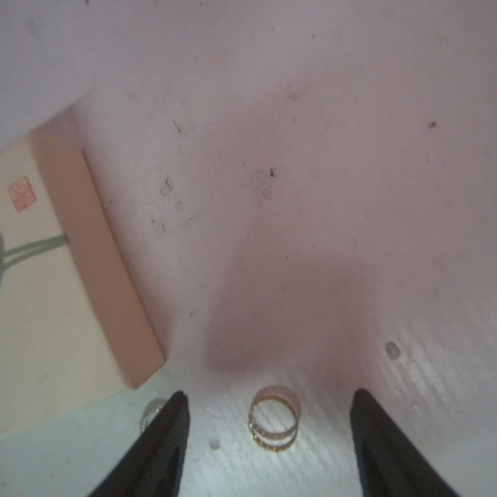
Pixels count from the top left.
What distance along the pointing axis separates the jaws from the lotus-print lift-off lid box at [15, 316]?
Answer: 0.016 m.
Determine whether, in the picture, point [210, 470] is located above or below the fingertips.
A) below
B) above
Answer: A
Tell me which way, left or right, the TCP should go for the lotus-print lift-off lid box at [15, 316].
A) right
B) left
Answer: B
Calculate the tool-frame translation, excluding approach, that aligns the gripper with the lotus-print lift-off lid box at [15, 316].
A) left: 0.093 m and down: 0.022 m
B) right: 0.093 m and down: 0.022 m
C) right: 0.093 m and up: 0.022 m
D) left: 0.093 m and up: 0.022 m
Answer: D
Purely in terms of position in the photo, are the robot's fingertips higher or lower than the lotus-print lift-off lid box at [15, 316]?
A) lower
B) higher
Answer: A
